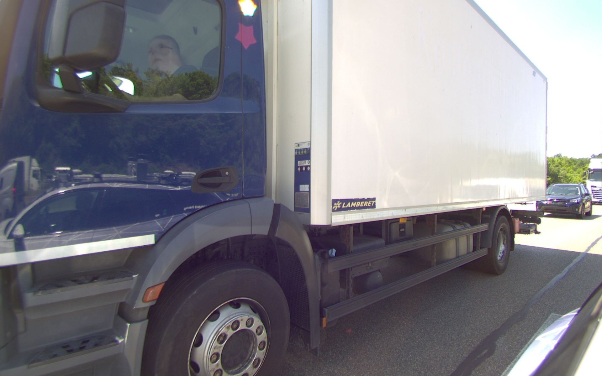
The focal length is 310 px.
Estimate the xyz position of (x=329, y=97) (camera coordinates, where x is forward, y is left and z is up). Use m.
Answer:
(2.42, -0.25, 0.65)

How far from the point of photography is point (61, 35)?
4.70 ft

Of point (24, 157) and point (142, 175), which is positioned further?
point (142, 175)

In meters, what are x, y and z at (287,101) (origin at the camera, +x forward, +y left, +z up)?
(2.80, 0.08, 0.71)

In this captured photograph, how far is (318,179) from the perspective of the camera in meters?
2.46

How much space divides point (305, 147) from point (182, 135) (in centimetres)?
112

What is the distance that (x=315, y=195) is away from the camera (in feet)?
8.21

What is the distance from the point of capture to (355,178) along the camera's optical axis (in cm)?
259

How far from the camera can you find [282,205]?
2813mm

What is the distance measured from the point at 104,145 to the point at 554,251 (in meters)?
8.99

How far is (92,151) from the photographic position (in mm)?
1515

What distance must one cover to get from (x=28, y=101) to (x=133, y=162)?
484mm

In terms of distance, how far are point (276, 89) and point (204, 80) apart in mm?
485

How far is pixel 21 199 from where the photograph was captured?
1375mm

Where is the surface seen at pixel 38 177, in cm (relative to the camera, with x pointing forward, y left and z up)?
(141, 117, 3)

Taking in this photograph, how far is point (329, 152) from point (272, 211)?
33.3 inches

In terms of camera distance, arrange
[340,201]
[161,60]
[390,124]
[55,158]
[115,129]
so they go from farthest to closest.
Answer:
[390,124]
[340,201]
[115,129]
[55,158]
[161,60]

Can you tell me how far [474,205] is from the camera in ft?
14.2

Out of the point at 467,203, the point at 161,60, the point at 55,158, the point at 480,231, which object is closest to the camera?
the point at 161,60

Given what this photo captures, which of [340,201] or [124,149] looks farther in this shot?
[340,201]

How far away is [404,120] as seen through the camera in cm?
313

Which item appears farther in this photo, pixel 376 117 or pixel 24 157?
pixel 376 117

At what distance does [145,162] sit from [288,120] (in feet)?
4.77
